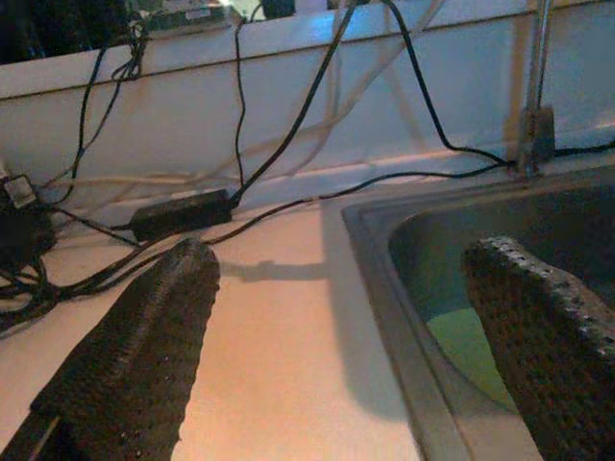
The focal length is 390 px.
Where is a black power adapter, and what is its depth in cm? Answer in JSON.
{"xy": [180, 212], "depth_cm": 50.9}
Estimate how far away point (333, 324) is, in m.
0.31
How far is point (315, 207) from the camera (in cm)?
52.8
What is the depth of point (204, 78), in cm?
48.7
